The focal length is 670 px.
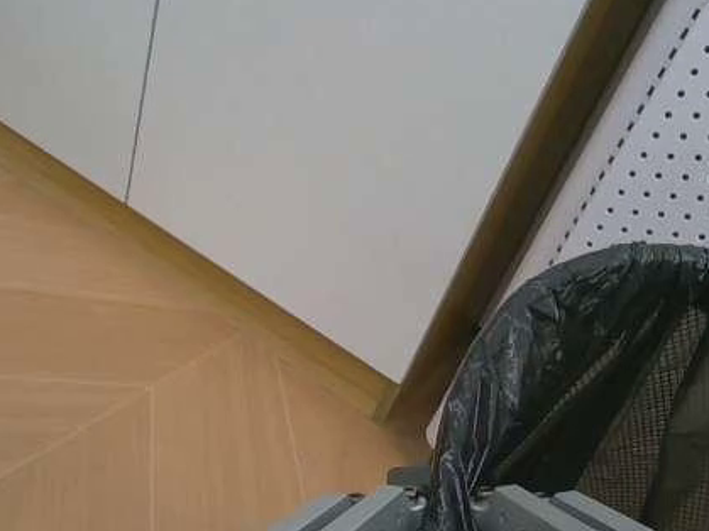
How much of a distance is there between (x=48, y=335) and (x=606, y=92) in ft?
1.906

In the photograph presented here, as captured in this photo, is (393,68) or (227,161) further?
(227,161)

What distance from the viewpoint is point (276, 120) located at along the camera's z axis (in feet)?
2.142

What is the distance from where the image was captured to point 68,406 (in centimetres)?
63.4

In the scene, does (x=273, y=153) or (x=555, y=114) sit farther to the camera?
(x=273, y=153)

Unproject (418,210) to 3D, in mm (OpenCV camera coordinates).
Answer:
(59, -49, 610)

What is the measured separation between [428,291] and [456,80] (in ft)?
0.634

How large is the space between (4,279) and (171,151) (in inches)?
9.13

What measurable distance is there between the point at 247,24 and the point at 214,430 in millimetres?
386

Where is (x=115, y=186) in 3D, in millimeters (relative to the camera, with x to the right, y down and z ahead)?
(-270, -88, 792)

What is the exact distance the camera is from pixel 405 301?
2.135 feet

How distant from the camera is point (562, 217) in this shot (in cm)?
53.8

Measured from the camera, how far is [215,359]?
2.472 ft

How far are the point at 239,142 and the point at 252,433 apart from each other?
29.2 cm

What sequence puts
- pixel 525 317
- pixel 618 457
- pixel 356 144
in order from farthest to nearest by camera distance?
pixel 356 144, pixel 618 457, pixel 525 317

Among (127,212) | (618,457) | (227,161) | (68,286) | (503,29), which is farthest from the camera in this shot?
(127,212)

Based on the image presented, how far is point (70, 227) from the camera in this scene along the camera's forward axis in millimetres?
863

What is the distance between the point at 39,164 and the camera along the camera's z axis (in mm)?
905

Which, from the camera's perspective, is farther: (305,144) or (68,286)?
(68,286)

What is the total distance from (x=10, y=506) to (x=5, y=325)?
222 millimetres

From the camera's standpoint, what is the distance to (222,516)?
1.921 feet

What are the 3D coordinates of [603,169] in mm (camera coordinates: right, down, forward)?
(191, -73, 506)

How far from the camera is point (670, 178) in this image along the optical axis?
0.477 meters
